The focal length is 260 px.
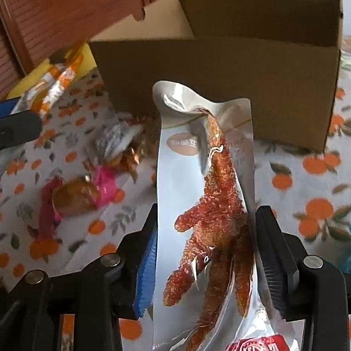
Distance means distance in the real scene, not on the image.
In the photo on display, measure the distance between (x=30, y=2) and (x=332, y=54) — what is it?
35.96 inches

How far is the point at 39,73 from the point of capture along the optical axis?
0.67 metres

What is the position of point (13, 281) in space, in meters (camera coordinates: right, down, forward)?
(-0.184, 0.123, 0.237)

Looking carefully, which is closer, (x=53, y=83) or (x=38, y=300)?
(x=38, y=300)

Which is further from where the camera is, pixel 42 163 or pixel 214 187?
pixel 42 163

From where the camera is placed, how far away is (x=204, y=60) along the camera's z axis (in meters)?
0.24

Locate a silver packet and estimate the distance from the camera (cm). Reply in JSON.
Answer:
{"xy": [206, 202], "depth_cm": 12.3}

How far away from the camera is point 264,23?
14.60 inches

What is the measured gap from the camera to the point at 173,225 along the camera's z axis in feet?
0.38

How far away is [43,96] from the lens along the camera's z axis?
14.6 cm

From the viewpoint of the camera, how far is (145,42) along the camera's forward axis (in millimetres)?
256

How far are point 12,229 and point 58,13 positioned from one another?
82.0 centimetres

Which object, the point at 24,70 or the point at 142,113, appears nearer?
the point at 142,113

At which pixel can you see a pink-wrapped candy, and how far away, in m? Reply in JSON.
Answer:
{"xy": [85, 193], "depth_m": 0.256}

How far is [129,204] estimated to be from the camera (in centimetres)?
27.4

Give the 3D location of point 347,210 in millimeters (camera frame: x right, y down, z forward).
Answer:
(156, 37, 204)

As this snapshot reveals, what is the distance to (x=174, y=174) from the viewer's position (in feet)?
0.43
